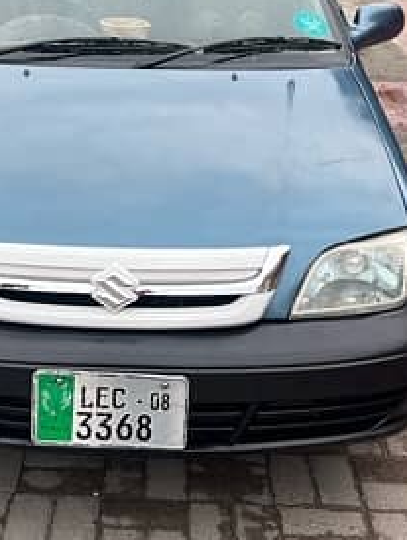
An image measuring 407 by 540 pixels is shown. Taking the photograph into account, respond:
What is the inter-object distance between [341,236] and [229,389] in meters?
0.50

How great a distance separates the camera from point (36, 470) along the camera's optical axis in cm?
290

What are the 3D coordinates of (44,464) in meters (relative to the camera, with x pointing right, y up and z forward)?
(-0.49, -0.60, 2.92)

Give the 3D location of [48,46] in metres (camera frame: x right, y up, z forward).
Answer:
(-0.55, 0.79, 3.19)

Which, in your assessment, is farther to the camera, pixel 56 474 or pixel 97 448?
pixel 56 474

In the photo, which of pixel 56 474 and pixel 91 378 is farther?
pixel 56 474

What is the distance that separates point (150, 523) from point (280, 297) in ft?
2.70

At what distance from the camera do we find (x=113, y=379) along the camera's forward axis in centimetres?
228

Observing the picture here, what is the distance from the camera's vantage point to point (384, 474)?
3.00 metres

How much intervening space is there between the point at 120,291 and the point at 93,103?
0.82 meters

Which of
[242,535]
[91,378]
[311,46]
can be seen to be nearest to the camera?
[91,378]

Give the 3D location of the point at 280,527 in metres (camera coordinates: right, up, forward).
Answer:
(0.21, -0.72, 2.75)

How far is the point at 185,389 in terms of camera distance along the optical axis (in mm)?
2290

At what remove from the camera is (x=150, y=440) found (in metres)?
2.36

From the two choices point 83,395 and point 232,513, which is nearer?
point 83,395

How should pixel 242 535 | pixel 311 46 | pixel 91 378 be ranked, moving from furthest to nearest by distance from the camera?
pixel 311 46, pixel 242 535, pixel 91 378

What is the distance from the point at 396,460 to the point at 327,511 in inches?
14.3

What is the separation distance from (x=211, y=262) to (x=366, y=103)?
1.02 metres

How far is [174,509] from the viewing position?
2.79 m

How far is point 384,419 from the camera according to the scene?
2.52 metres

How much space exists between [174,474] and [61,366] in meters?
0.82

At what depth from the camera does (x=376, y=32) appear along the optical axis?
3765 millimetres

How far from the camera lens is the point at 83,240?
230 cm
